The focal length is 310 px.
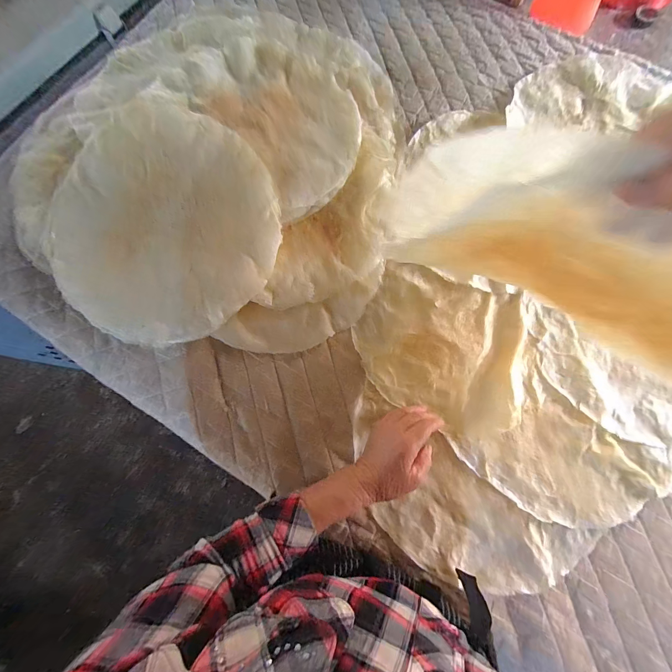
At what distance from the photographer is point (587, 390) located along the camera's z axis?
0.47 metres

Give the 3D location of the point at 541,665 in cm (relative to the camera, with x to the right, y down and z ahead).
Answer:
(25.4, 40.6, 38.7)

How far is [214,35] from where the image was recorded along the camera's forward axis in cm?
62.9

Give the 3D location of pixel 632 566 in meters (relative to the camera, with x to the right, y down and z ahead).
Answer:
(0.394, 0.306, 0.417)

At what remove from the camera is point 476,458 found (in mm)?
454

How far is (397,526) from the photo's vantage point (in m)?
0.43

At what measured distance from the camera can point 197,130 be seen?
19.60 inches

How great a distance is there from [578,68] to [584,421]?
671mm

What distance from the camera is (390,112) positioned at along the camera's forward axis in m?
0.60

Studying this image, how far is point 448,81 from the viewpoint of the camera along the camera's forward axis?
0.63m

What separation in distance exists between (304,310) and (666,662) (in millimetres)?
658

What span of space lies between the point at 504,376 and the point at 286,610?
0.41 m

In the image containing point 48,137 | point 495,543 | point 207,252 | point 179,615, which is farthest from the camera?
point 48,137

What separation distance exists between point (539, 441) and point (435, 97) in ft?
2.16

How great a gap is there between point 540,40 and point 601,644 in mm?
1036

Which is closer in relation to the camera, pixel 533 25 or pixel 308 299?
pixel 308 299

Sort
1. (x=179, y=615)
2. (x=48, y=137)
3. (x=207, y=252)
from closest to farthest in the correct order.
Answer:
1. (x=179, y=615)
2. (x=207, y=252)
3. (x=48, y=137)

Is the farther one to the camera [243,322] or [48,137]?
[48,137]

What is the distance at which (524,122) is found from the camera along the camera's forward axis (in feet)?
1.97

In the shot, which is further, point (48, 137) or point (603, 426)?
point (48, 137)

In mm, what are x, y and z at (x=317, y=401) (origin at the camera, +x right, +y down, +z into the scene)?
(-28, 100, 482)

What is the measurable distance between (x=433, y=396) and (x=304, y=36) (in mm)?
735

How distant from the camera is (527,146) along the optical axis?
0.601 ft
